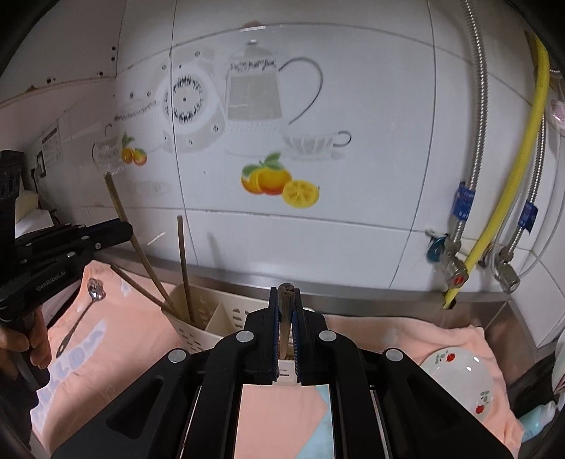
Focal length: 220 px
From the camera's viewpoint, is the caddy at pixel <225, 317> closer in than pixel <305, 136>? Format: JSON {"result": false}
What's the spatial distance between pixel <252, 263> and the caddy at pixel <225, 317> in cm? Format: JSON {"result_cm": 9.6}
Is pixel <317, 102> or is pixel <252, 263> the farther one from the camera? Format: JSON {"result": "pixel <252, 263>"}
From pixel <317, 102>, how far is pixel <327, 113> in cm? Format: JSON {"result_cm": 1.6}
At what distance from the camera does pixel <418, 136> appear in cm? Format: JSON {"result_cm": 19.4}
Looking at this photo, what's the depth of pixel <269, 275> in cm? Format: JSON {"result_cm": 34.7}
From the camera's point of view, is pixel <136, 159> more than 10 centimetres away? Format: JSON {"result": true}
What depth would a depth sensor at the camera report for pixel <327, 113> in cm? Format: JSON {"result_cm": 20.6}
